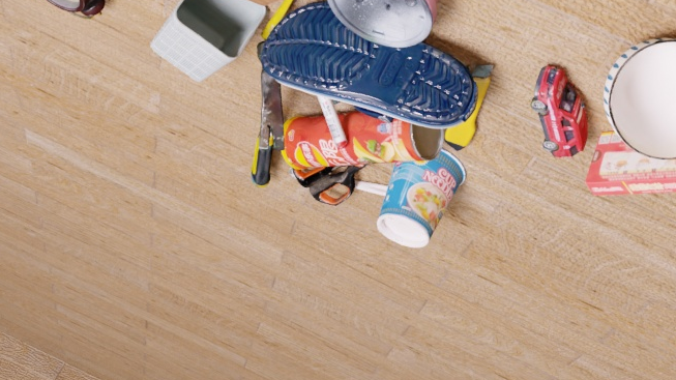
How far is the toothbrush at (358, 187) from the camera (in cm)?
135.8
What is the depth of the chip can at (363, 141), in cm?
120.0
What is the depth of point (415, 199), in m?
1.170
